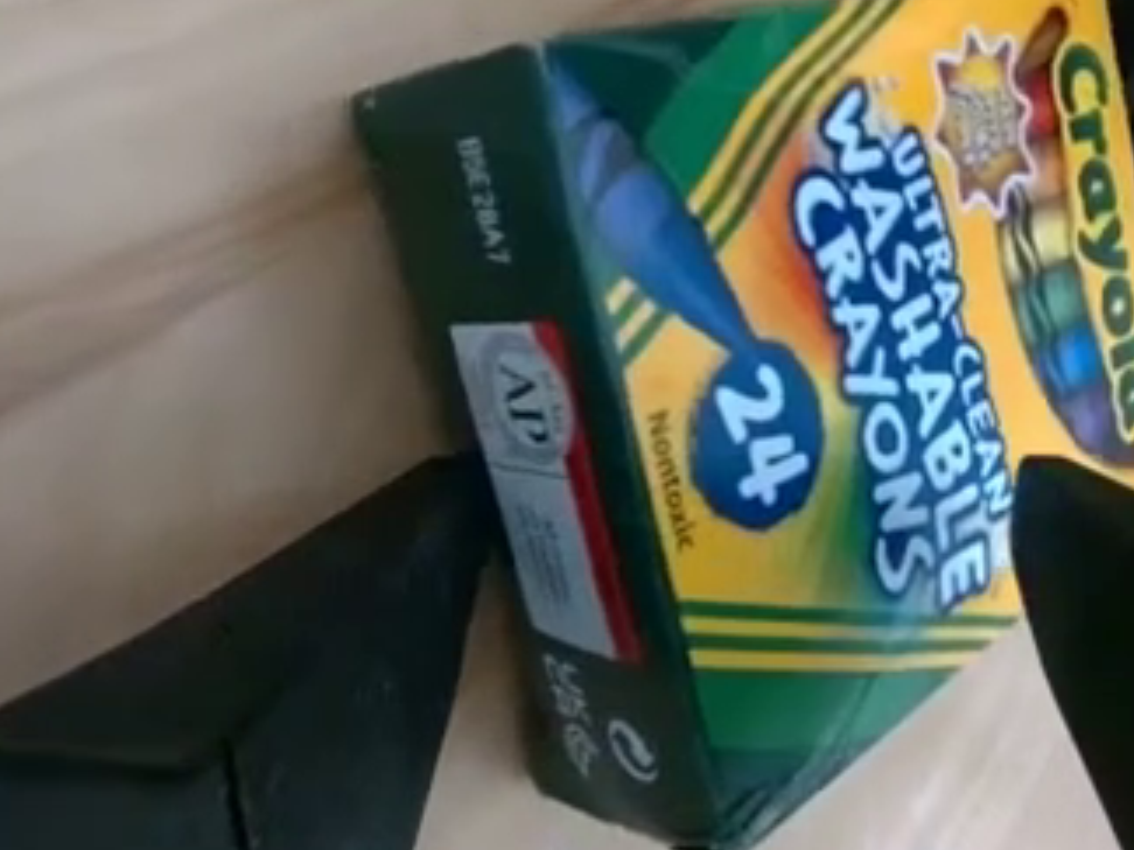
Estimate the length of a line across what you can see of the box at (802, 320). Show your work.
Real size ≈ 6.8 cm
Edge pixels: (719, 18), (909, 706)
Size in pixels = √((909 − 719)² + (706 − 18)²) = 714 px
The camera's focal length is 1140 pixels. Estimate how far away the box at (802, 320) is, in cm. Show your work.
Depth = focal length × real size / size in pixels = 1140 × 6.8 / 714 = 10.9 cm
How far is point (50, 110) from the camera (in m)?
0.090
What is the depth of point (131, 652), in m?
0.067
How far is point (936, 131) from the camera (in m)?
0.117
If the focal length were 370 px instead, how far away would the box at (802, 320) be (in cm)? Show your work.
Depth = focal length × real size / size in pixels = 370 × 6.8 / 714 = 3.5 cm
